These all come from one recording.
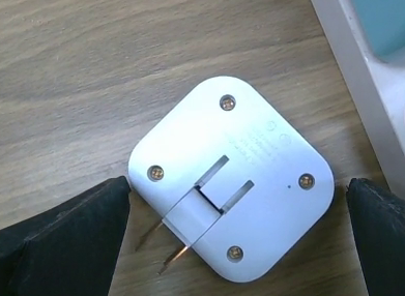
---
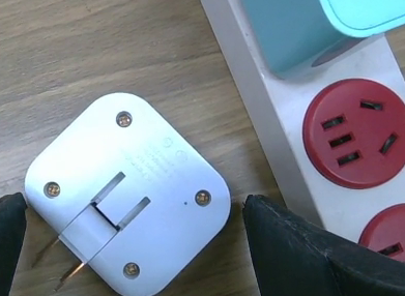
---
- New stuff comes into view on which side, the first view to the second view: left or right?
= right
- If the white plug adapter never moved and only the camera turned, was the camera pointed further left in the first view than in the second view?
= yes
